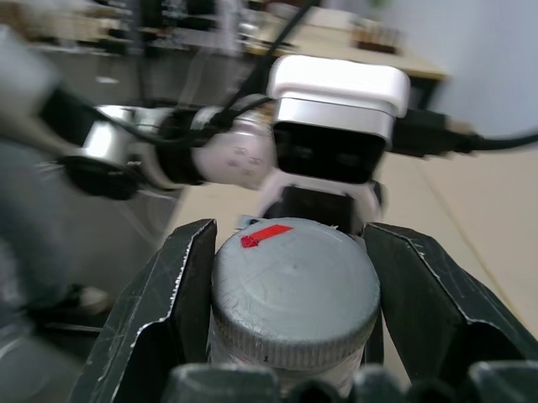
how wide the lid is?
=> Around 4.2 centimetres
